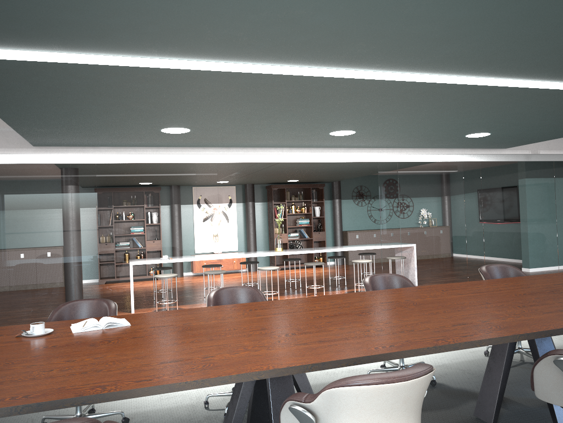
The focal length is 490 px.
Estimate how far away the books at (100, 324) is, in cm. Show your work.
Endpoints: (70, 327), (127, 320)
Actual span ≈ 30.5 cm
Span in the image = √((127 − 70)² + (327 − 320)²) = 57 px
Distance from the camera = focal length × actual span / span in the image = 490 × 30.5 / 57 = 262.2 cm
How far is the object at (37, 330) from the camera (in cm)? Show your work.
Endpoints: (21, 333), (53, 329)
Actual span ≈ 16.2 cm
Span in the image = √((53 − 21)² + (333 − 329)²) = 32 px
Distance from the camera = focal length × actual span / span in the image = 490 × 16.2 / 32 = 248.1 cm
